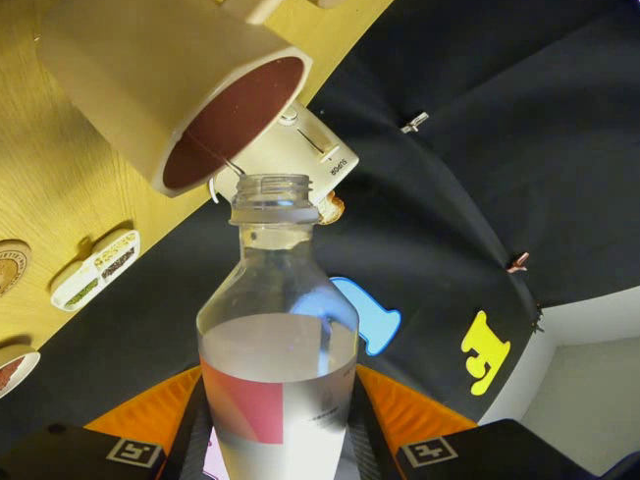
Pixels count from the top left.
- Find the distance between the cup located at <170, 73> and the camera.
a) 7.2 centimeters
b) 3.4 centimeters
- a
- Depth reading at the small packet located at <96, 270>?
a) 15.9 centimeters
b) 31.1 centimeters
- b
- the camera and the spot at <345, 172> more than 110 centimeters apart?
a) Yes
b) No
- b
- Which is closer: the spot at <13, 211>, the bottle located at <278, 358>?
a) the spot at <13, 211>
b) the bottle located at <278, 358>
- b
